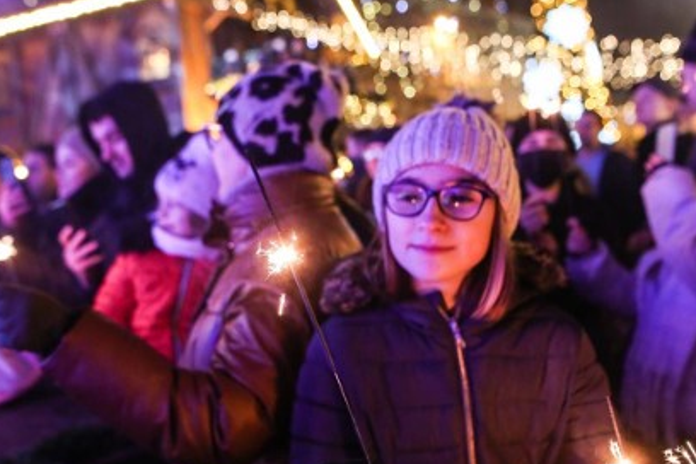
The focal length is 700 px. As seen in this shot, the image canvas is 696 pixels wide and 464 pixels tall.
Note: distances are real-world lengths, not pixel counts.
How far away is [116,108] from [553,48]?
12.7m

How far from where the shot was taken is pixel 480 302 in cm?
189

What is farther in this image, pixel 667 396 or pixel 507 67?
pixel 507 67

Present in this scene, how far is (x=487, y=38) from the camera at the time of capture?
14252 millimetres

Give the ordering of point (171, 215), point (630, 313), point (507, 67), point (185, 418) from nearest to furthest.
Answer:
1. point (185, 418)
2. point (171, 215)
3. point (630, 313)
4. point (507, 67)

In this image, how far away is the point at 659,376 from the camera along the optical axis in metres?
2.94

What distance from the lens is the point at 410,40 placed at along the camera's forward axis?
42.0 feet

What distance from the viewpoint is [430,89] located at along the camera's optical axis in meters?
10.3

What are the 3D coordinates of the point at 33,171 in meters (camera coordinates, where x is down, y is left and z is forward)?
(-0.54, 2.79, 5.98)

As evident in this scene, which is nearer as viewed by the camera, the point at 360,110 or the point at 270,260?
the point at 270,260

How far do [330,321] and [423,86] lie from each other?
27.2ft

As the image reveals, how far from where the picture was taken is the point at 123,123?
3.86 m

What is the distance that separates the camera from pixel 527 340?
1.88 meters

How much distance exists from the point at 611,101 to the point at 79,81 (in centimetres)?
1381

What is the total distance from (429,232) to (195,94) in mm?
9226

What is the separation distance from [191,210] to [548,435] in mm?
1531

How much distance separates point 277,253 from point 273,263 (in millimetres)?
51

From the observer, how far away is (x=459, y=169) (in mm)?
1904

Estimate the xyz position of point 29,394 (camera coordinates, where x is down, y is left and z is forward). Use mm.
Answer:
(940, 1834, 3860)

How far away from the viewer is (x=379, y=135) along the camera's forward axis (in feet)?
16.6

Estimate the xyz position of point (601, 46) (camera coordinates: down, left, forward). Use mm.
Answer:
(-4230, -5765, 16626)

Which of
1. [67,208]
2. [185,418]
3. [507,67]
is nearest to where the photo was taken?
[185,418]

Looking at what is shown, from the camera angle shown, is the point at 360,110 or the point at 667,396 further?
the point at 360,110
